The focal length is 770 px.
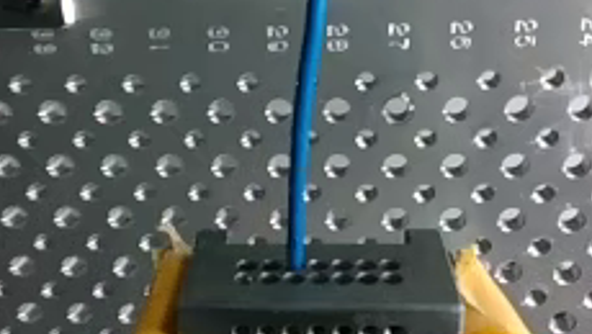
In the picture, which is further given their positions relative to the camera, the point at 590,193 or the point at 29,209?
the point at 29,209

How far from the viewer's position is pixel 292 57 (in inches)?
10.15

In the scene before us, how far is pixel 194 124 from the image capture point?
0.269 meters

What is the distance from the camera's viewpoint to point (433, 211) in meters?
0.271

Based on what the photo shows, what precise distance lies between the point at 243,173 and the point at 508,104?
0.094m

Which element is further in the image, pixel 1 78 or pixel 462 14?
pixel 1 78

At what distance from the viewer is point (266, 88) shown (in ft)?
0.861

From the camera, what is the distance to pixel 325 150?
0.877ft

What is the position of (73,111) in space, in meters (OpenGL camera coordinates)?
(-0.078, 0.019, -0.272)

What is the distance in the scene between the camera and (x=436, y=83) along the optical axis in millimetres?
256

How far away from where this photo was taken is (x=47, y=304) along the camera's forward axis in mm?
299

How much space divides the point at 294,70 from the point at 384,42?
0.103 ft

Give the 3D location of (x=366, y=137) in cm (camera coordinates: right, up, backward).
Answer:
(2.5, 1.0, -26.8)

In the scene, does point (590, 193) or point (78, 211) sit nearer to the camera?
point (590, 193)

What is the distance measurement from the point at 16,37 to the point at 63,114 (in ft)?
0.098

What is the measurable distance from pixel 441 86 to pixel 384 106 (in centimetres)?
2.0

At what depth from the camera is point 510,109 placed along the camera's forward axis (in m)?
0.258
